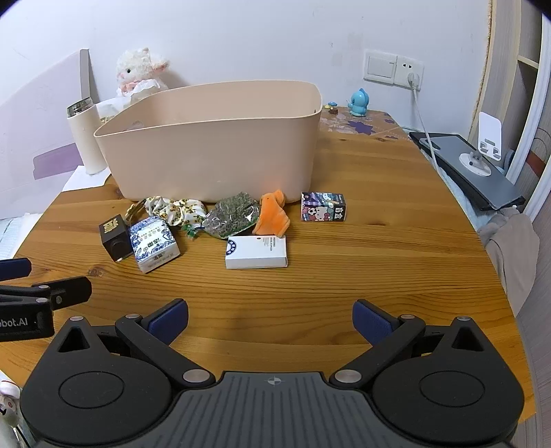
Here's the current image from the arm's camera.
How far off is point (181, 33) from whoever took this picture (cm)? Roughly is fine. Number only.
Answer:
47
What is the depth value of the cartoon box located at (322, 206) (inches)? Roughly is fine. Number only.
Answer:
11
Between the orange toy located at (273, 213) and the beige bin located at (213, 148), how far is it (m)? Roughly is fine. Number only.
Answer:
0.09
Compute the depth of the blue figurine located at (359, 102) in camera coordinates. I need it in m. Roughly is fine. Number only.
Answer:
0.53
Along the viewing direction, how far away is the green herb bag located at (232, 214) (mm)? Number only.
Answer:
269
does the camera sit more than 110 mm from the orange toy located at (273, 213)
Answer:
yep
